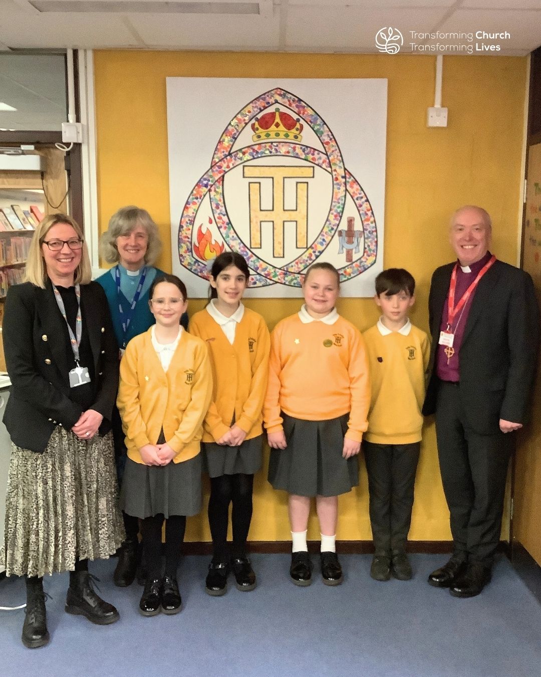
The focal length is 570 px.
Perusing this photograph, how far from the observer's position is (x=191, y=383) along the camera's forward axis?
2367 mm

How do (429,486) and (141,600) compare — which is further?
(429,486)

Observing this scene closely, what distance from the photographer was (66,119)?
274 centimetres

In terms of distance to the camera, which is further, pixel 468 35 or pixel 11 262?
pixel 11 262

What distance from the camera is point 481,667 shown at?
2.12m

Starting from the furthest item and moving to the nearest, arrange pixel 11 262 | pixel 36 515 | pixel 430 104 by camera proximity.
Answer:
pixel 11 262 > pixel 430 104 > pixel 36 515

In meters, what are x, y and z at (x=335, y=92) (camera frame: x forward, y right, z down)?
(2.71, 0.31, -1.18)

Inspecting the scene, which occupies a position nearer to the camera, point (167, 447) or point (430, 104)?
point (167, 447)

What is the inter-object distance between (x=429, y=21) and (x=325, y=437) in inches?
71.7

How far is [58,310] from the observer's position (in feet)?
7.19

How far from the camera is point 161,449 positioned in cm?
234

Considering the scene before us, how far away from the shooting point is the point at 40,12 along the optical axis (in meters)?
2.24

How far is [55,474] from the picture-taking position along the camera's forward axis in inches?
86.9

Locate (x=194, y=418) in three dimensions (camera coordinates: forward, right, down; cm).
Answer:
(234, -31, 33)

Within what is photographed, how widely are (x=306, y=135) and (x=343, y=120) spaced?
19cm

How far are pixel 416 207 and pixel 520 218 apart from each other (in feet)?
1.72

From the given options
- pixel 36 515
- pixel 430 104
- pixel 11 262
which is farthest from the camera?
pixel 11 262

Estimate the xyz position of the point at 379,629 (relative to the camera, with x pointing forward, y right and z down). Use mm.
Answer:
(2336, 452, 1202)

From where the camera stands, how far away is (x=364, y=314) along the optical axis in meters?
2.88

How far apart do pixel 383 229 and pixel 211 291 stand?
911 mm

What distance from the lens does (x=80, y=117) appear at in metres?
2.72

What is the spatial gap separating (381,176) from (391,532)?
1.76 meters

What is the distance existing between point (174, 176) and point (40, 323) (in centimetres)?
102
